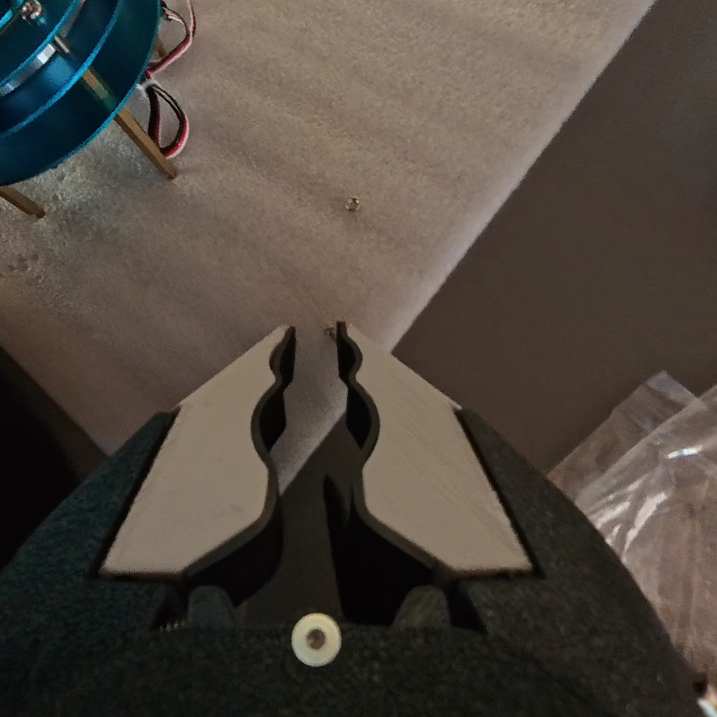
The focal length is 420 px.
(1) Answer this for the image: the small nut at [352, 202] closer to the camera than point [304, 671]? (Y/N)
Solution: N
(2) From the camera, how far is the white foam sheet at [389, 60]? Use a full sentence.
Solution: The white foam sheet at [389, 60] is at a depth of 185 millimeters.
(3) Of point [494, 293] and point [3, 279], is the latter farther from the camera? (Y/N)
Solution: Y
